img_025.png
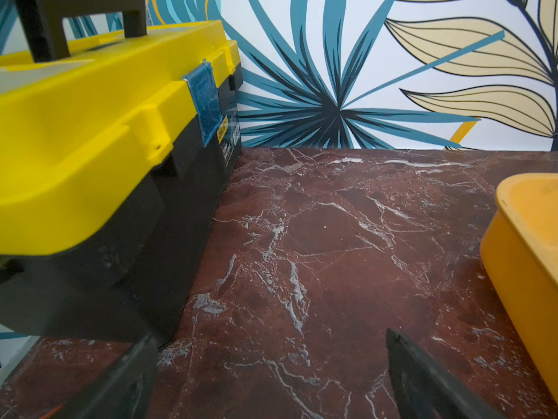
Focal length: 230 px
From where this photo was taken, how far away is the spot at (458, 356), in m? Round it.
That's 0.18 m.
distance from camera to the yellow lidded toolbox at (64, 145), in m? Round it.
The yellow lidded toolbox at (64, 145) sits about 0.10 m away.
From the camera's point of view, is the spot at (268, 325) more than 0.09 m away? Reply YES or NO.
YES
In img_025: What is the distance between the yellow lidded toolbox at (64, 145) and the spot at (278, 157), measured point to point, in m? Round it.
0.32 m
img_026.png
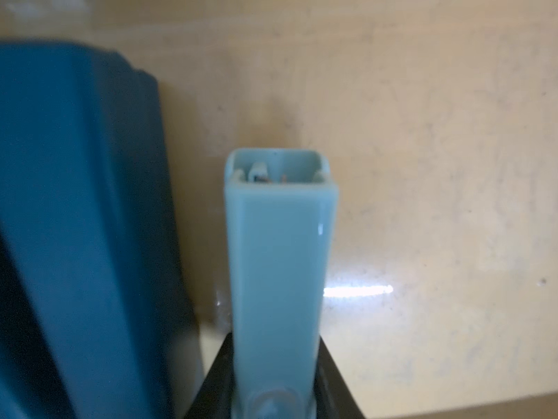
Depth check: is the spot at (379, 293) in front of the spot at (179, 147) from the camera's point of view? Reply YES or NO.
NO
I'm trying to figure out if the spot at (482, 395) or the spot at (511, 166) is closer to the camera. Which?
That's the spot at (511, 166).
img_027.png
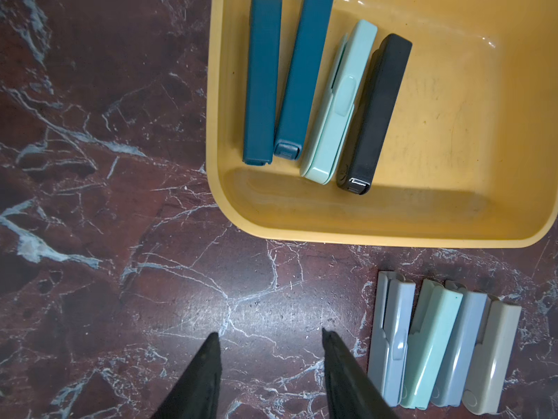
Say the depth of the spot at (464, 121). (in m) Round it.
I'd say 0.30 m.
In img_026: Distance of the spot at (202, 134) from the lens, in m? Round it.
Approximately 0.07 m.
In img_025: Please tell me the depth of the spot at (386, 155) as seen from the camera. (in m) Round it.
It's about 0.39 m away.
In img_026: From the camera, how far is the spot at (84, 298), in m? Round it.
Somewhere near 0.05 m.
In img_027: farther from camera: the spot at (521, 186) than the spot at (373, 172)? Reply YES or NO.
YES
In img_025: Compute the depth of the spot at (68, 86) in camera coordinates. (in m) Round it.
The camera is 0.10 m from the spot at (68, 86).
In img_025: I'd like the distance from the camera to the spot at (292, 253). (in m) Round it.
0.25 m, roughly.
